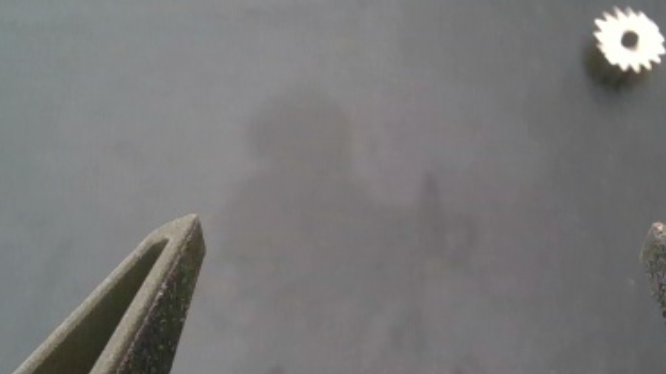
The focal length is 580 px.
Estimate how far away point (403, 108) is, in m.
0.370
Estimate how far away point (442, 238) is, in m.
0.354
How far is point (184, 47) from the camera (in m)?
0.369
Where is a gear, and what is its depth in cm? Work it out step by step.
Pixel: (629, 49)
Edges: (620, 83), (636, 11)
Apparent size = sqrt((636 - 620)^2 + (83 - 11)^2) = 74 px
Actual size: about 4.5 cm
Distance = focal length * actual size / apparent size = 580 * 4.5 / 74 = 35.3 cm
